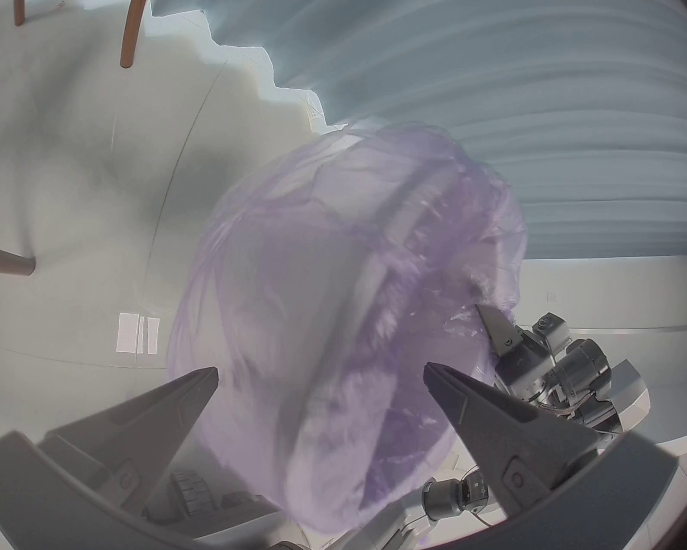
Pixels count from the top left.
1. What's the distance to the point at (483, 108) from the camera position? No need to be exact.
approx. 19in
2. Estimate the camera's range to the point at (168, 293). No need to be exact.
approx. 13in
3. Give me the depth of the point at (306, 133). No need to be exact.
approx. 25in
4. What's the distance to the point at (123, 198) from the camera position? No need to be exact.
approx. 10in
